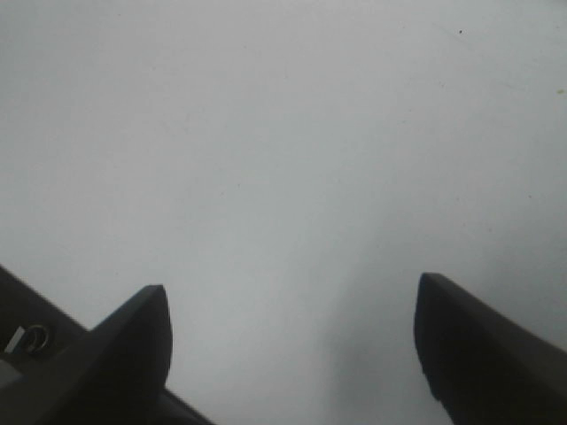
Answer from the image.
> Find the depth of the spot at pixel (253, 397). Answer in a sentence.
In camera coordinates, the spot at pixel (253, 397) has a depth of 0.234 meters.
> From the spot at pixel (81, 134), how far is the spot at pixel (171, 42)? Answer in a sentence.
The direct distance between the spot at pixel (81, 134) and the spot at pixel (171, 42) works out to 0.086 meters.
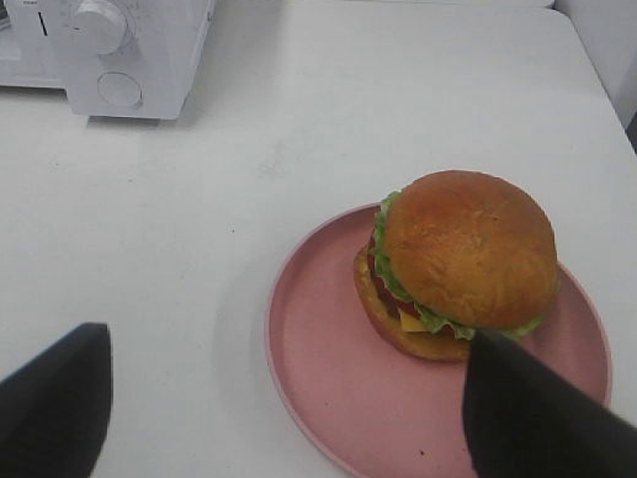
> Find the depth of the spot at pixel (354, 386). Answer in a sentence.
In camera coordinates, the spot at pixel (354, 386) has a depth of 0.375 meters.
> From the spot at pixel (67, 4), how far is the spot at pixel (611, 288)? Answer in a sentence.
The direct distance between the spot at pixel (67, 4) and the spot at pixel (611, 288) works out to 0.435 meters.
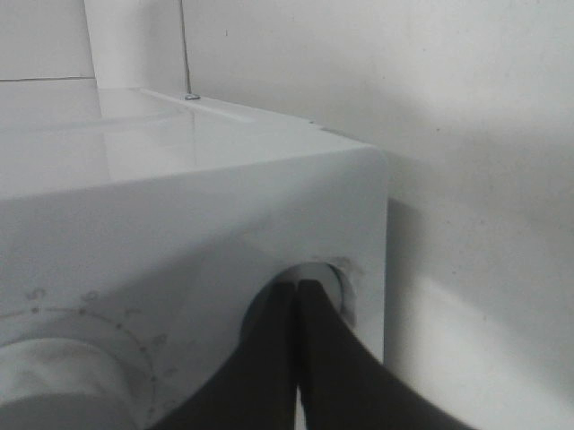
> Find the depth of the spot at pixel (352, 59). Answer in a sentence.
In camera coordinates, the spot at pixel (352, 59) has a depth of 0.158 meters.
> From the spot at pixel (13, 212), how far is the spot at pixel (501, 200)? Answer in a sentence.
The direct distance between the spot at pixel (13, 212) and the spot at pixel (501, 200) works out to 0.106 meters.
